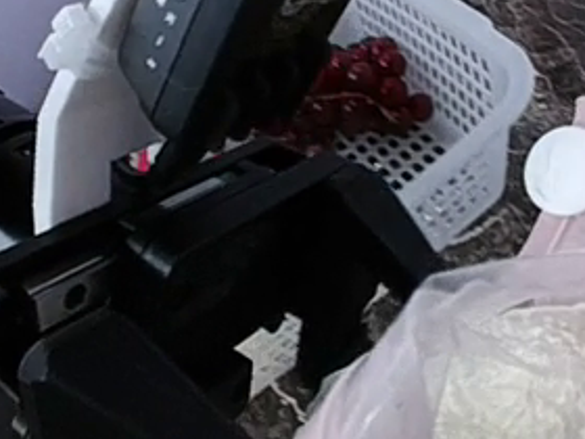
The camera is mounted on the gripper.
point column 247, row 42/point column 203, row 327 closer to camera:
Point column 247, row 42.
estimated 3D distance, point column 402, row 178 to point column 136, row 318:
0.35 metres.
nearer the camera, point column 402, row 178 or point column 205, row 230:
Point column 205, row 230.
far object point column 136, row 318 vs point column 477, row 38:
Point column 477, row 38.
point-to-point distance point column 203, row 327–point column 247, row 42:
0.07 metres.
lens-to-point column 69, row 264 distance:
0.14 metres.
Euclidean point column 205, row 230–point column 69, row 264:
0.03 metres.
